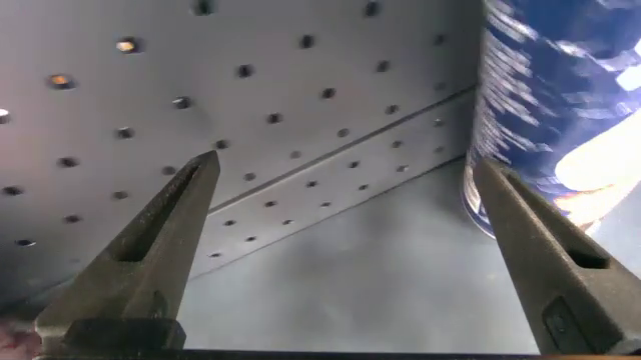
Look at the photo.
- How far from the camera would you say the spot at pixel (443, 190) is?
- 0.202 m
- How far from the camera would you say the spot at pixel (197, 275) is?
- 0.216 m
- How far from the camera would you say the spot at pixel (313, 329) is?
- 0.183 m
